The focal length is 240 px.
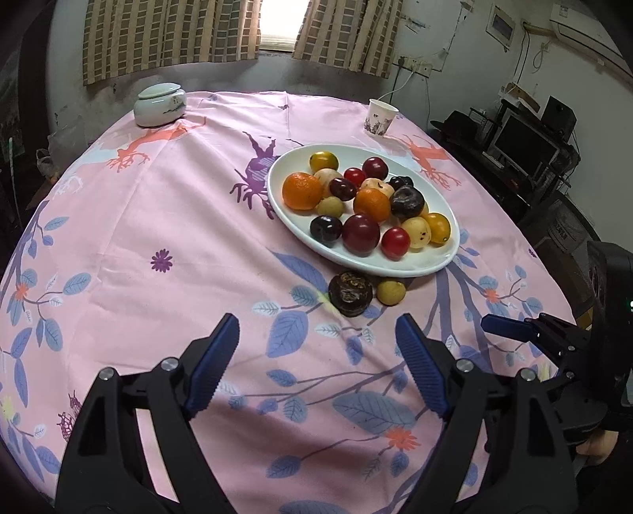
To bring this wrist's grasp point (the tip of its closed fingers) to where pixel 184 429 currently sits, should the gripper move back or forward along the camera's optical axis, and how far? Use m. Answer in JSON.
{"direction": "back", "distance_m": 0.086}

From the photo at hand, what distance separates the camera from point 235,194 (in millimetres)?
284

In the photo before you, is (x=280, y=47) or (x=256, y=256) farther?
(x=280, y=47)

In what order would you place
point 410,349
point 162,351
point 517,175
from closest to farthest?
point 410,349 → point 162,351 → point 517,175

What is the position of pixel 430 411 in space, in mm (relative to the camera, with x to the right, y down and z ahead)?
(96, 135, 155)

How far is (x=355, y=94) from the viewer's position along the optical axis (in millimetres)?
1071

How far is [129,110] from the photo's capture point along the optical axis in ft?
2.623

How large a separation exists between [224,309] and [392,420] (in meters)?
0.165

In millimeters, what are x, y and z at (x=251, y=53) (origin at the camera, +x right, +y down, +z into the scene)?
(-290, -877, 789)

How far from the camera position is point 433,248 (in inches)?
11.03

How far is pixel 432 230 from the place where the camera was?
270 millimetres

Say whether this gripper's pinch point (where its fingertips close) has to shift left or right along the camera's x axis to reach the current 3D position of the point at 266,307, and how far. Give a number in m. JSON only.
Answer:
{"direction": "left", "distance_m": 0.043}

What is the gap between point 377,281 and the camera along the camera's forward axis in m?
0.238

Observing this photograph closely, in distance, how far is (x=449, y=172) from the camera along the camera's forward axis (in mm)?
466

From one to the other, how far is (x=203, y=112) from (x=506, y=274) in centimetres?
70.2

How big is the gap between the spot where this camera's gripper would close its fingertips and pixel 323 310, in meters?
0.077

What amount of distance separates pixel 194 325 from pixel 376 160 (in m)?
0.318

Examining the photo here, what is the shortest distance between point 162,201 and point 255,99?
462 millimetres

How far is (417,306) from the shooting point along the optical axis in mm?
231

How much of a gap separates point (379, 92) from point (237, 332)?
136.0 cm

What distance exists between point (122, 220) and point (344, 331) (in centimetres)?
28.0

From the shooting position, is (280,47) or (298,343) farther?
(280,47)

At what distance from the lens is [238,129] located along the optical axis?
402 mm

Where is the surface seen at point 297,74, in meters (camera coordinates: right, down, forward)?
(-0.091, -0.854, 0.946)

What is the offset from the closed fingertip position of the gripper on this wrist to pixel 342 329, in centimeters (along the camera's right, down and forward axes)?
(2.1, 3.0, 6.4)

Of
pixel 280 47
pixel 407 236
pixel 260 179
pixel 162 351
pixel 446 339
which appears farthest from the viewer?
pixel 280 47

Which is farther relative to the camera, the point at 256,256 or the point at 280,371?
the point at 256,256
